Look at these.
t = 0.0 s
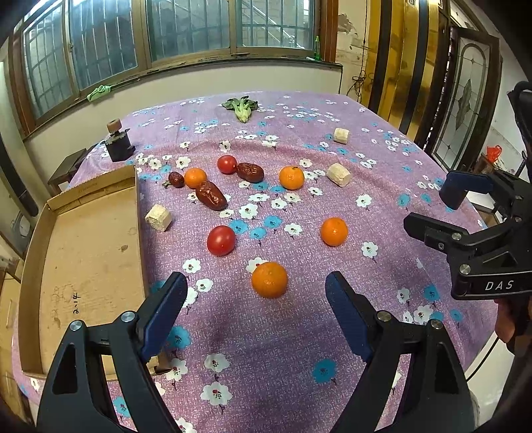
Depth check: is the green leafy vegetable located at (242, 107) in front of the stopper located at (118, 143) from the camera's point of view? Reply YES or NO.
NO
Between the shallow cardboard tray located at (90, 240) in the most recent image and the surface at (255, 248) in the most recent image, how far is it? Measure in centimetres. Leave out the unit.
23.6
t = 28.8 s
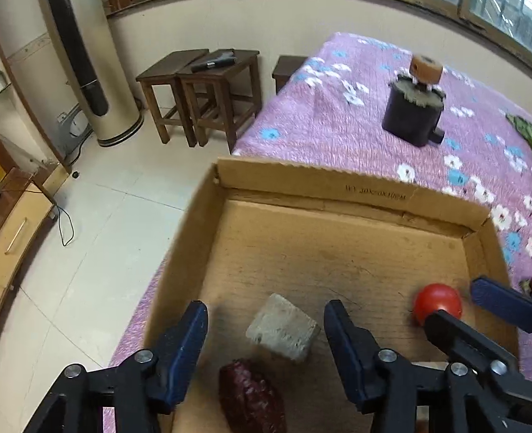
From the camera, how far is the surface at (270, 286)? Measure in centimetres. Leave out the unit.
14.3
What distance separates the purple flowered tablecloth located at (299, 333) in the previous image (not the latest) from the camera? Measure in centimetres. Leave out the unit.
16.1
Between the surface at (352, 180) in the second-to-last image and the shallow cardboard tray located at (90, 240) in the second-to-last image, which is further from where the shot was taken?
surface at (352, 180) in the second-to-last image
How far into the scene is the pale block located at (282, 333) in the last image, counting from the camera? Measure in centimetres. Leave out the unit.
9.9
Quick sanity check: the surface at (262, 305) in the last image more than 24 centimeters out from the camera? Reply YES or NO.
NO
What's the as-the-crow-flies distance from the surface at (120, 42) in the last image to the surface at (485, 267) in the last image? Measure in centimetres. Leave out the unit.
203.0
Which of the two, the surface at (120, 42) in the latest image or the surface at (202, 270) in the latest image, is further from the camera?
surface at (120, 42) in the latest image
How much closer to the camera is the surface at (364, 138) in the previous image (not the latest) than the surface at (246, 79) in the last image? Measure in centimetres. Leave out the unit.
85.8
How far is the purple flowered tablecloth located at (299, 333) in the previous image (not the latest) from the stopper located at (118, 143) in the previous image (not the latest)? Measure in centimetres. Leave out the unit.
46.4
